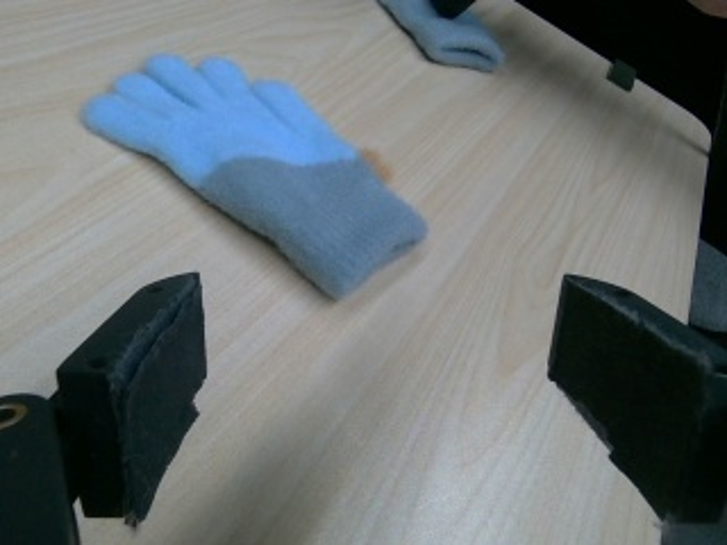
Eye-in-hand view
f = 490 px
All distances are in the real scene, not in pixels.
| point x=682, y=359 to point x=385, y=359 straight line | 0.103 m |
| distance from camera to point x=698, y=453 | 0.069 m |
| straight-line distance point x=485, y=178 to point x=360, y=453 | 0.159 m |
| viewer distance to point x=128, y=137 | 0.175 m |
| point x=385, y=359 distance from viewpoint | 0.165 m |
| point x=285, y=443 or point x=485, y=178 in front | point x=285, y=443 |
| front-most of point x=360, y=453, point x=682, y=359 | point x=682, y=359 |
